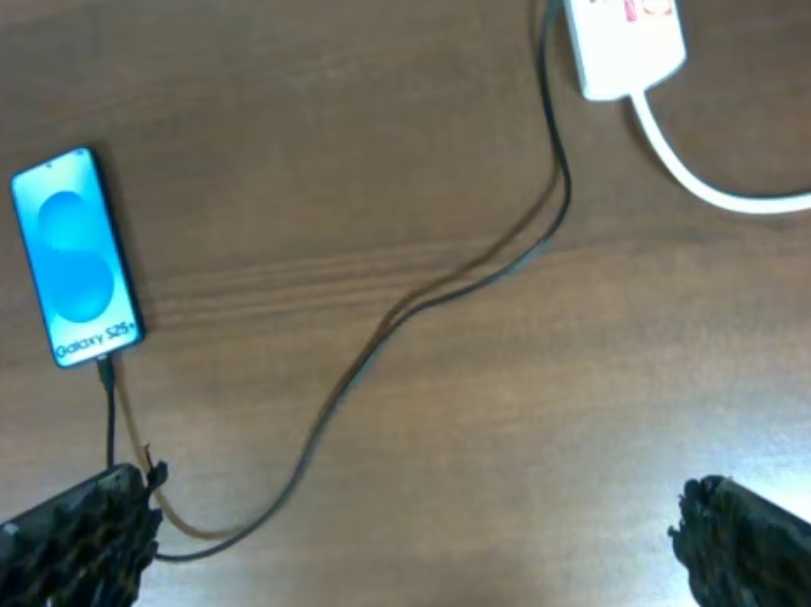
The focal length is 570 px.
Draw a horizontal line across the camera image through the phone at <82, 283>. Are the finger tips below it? yes
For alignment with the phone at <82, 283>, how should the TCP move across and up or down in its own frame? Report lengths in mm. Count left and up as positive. 260, -99
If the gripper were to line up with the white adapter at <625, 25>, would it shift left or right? right
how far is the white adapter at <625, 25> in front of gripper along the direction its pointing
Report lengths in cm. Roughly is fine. 33
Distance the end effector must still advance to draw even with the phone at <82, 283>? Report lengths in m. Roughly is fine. 0.32
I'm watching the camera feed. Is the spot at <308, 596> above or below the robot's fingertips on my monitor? below
